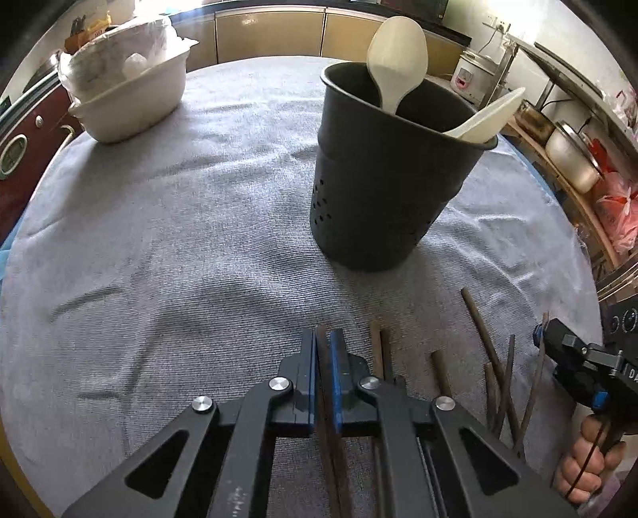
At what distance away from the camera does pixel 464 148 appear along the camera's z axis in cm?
6.6

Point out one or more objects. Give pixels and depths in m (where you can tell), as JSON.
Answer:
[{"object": "rice cooker", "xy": [473, 76]}, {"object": "dark brown chopstick", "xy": [325, 398], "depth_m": 0.114}, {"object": "black perforated utensil holder", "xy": [379, 192], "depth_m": 0.094}, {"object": "grey cloth", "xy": [179, 259], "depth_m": 0.141}, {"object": "white basin", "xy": [131, 103]}]

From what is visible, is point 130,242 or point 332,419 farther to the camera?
point 130,242

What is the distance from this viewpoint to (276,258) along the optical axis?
0.487ft

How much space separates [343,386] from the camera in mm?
78

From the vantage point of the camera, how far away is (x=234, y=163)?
0.18 meters

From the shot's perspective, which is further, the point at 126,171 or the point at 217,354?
the point at 126,171

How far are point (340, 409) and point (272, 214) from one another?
5.12 inches

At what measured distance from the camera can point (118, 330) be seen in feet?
0.38

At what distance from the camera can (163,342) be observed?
0.12m

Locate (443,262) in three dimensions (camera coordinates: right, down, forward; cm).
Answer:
(9.1, -0.8, 16.2)

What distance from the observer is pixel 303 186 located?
0.583 ft

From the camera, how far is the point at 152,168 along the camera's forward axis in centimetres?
17.7

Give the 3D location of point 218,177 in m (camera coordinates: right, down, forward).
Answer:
(-0.080, -0.077, 0.174)

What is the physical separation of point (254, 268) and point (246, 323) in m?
0.03

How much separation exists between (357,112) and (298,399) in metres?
0.10

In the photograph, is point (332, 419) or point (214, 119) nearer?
point (332, 419)

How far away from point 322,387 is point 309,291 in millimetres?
55
